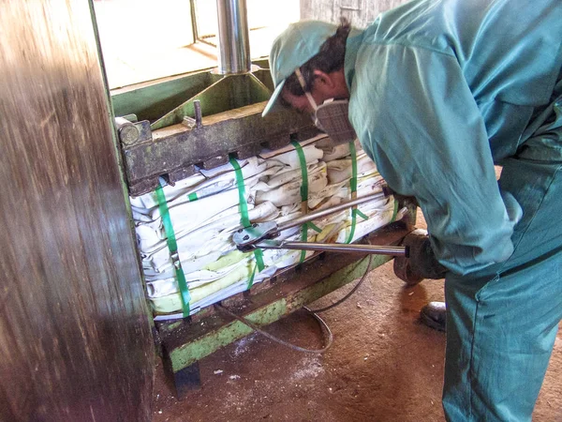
The depth of the rusty metal plate seen at (211, 143) is 2.24 m.
Physically, the blue baseball cap seen at (295, 52) is about 0.29 m in length.
Measured across, the long steel rod seen at (332, 248) comes to 0.02 m.
From where the picture was taken, the bundle of white bags seen at (264, 203) is about 2.40 m away.
Of the long steel rod seen at (332, 248) and the blue baseball cap seen at (295, 52), the more distant from the viewpoint is the long steel rod.
From the viewpoint of this photo, the metal clamp seen at (273, 231) is 2.37 m away.
